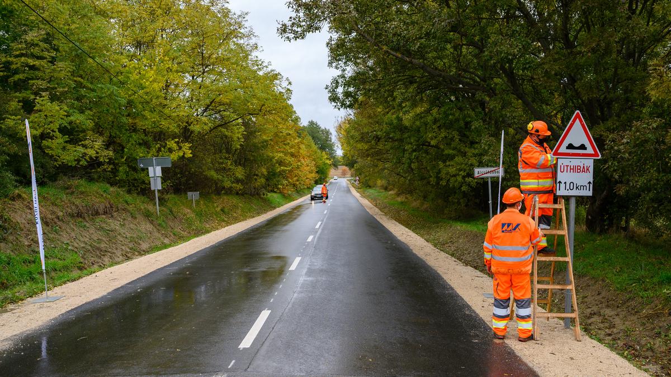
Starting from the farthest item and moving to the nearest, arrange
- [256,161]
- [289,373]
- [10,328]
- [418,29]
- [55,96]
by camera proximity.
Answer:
[256,161]
[55,96]
[418,29]
[10,328]
[289,373]

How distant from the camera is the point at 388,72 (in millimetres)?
11703

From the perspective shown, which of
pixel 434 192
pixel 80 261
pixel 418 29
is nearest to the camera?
pixel 418 29

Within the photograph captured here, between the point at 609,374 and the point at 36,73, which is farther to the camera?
the point at 36,73

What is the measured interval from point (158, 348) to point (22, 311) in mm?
3693

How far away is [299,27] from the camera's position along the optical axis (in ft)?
34.6

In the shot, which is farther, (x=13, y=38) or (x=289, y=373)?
(x=13, y=38)

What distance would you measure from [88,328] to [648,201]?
9913mm

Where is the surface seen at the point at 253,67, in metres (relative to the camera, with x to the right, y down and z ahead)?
(-5.08, -7.44, 25.22)

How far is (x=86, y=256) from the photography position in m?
11.5

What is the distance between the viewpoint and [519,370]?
14.1 ft

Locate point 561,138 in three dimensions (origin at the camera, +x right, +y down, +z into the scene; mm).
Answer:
(3034, -677, 5508)

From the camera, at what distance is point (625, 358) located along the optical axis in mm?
4754

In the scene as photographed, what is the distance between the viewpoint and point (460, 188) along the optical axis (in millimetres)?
19562

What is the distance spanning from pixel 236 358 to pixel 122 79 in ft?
48.2

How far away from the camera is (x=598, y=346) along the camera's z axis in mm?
5094

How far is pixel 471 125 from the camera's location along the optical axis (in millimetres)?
16109

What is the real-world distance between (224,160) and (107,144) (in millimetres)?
12769

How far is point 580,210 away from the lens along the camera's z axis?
47.5 ft

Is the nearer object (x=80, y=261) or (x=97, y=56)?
(x=80, y=261)

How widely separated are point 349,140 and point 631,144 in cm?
2126

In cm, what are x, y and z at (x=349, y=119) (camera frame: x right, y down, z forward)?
(98, -497, 2938)

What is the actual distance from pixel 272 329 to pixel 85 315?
10.6 feet
